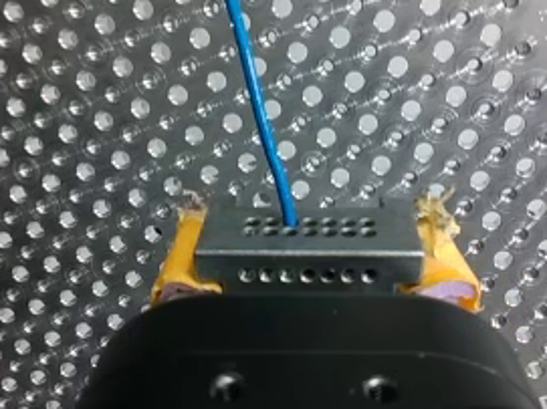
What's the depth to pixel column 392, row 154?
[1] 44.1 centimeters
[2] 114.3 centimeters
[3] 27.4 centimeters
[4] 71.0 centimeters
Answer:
[3] 27.4 centimeters
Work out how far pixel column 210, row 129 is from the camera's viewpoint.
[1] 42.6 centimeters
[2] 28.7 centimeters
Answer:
[2] 28.7 centimeters
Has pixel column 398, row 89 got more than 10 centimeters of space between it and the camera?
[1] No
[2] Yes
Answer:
[2] Yes
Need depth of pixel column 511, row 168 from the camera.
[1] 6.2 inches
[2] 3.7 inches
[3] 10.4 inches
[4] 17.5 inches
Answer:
[3] 10.4 inches
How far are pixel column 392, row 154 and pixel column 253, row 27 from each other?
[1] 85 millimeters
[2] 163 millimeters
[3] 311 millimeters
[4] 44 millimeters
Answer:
[1] 85 millimeters
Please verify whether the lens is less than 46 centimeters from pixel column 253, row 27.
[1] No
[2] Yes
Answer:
[2] Yes
